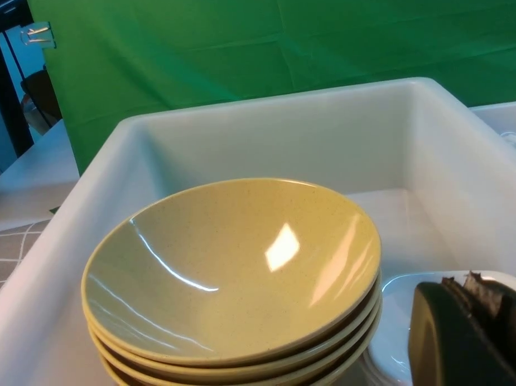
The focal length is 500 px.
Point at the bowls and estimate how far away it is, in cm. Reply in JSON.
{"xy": [230, 263], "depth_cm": 42.4}
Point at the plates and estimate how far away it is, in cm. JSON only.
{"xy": [396, 313], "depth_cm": 40.6}
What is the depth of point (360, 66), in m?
0.667
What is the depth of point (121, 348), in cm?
28.6
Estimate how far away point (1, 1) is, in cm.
73.2
